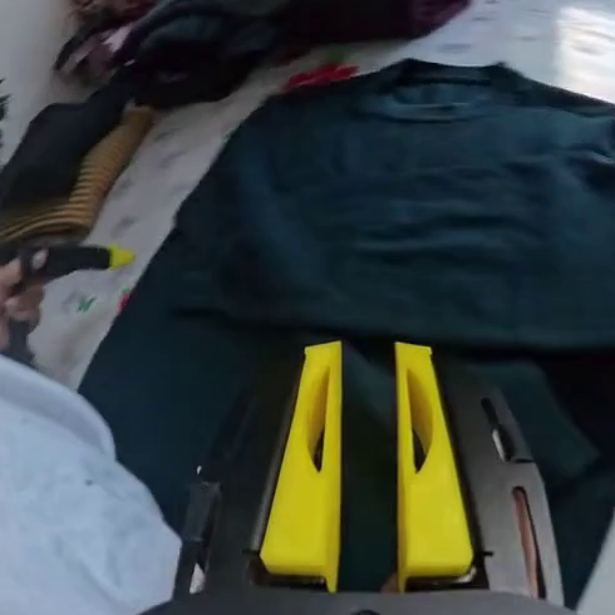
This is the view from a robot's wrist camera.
Point (372,497) sits 25.0 centimetres from the camera.
The nearer to the camera, of point (198,254) and point (227,126), is point (198,254).
The distance from point (372,497) to point (227,126) is 69.3 centimetres.
Of point (188,291) and point (399,269), the one nearer the lens is point (399,269).
The direct distance between point (188,291) and point (198,254) works out to 5.6 centimetres.
